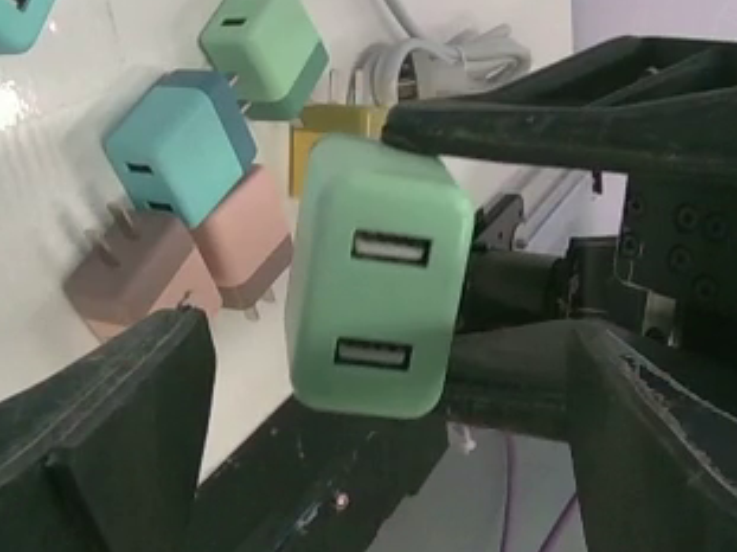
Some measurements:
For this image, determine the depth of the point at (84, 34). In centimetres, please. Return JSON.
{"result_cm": 30.8}
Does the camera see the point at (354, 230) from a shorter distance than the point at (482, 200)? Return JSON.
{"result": true}
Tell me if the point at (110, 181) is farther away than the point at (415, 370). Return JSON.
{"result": true}
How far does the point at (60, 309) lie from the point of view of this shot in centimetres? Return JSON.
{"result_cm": 31.4}
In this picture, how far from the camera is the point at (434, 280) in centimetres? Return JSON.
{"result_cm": 15.1}
